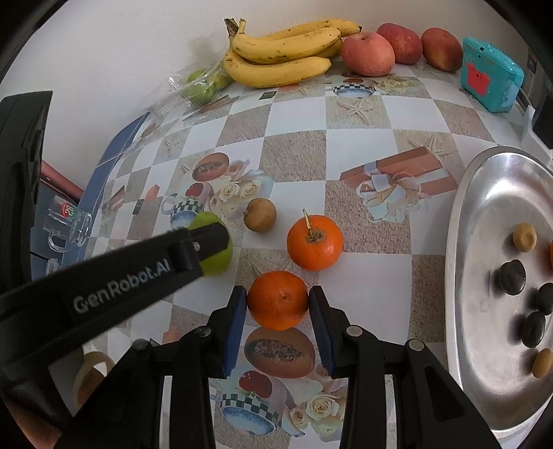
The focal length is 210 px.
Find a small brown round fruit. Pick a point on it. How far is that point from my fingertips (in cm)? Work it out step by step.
Where the fingertips would meet: pixel (277, 296), depth ≈ 12.9 cm
Small brown round fruit: pixel (260, 216), depth ≈ 15.5 cm
Forward = object depth - fingertip depth = 15.5 - 12.9 = 2.6 cm
Right of the fingertips ≈ -1.2 cm
Down from the fingertips ≈ -5.2 cm
Distance = √(forward² + right² + down²) = √(2.6² + (-1.2)² + (-5.2)²) = 5.9 cm
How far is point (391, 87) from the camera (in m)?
0.179
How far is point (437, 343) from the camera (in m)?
0.097
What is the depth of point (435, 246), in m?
0.120
